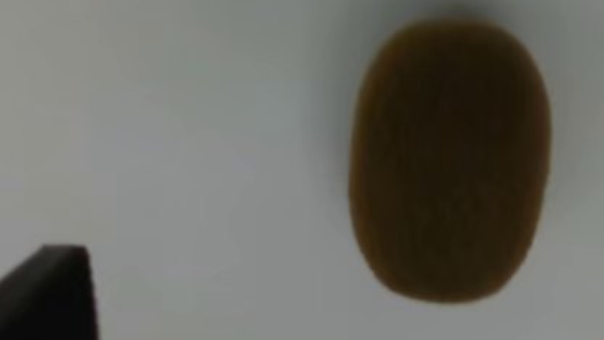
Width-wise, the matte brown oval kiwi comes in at 55 mm.
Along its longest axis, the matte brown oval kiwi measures 77 mm.
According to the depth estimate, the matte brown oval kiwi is 235 mm from the camera.
